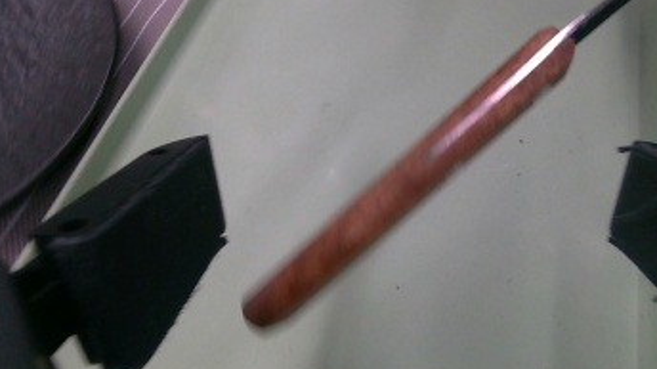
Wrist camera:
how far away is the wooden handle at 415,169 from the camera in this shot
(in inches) 3.7 in
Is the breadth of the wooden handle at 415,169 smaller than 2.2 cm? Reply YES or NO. YES
